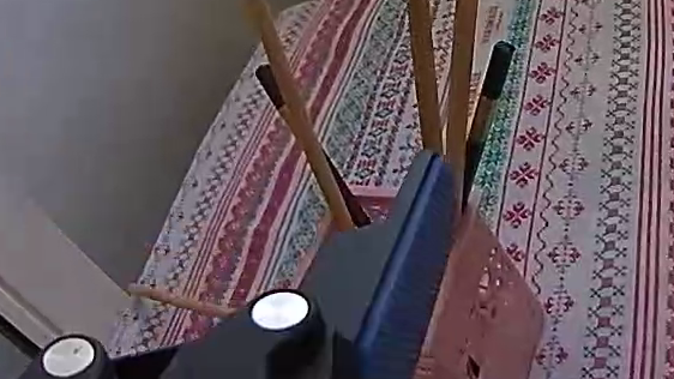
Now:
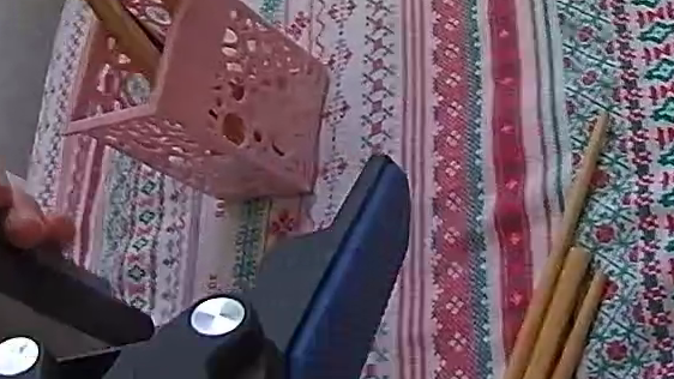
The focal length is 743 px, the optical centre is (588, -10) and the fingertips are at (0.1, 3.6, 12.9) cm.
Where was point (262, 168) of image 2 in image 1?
out of view
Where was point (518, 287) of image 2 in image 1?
out of view
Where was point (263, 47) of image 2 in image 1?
[477, 270]
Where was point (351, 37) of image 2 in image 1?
[574, 286]
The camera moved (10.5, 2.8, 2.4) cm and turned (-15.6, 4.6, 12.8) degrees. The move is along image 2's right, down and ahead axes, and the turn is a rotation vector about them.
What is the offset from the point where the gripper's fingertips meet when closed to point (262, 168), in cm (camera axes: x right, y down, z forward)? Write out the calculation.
Same point in image 1: out of view, so can't triangulate
Depth by eye ≈ 29.5 cm
Right of the camera ≈ -14.2 cm
Down from the camera ≈ 7.8 cm
Offset = (right, down, depth) - fingertips = (-14.2, 7.8, 29.5) - (0.1, 3.6, 12.9) = (-14.3, 4.2, 16.6) cm
If I closed now, would that point be between the fingertips? no
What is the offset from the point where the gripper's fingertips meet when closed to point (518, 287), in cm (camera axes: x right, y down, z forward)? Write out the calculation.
Same point in image 1: out of view, so can't triangulate
Depth by eye ≈ 25.6 cm
Right of the camera ≈ -2.5 cm
Down from the camera ≈ 10.9 cm
Offset = (right, down, depth) - fingertips = (-2.5, 10.9, 25.6) - (0.1, 3.6, 12.9) = (-2.6, 7.3, 12.7) cm
If I closed now, would that point be between the fingertips? no
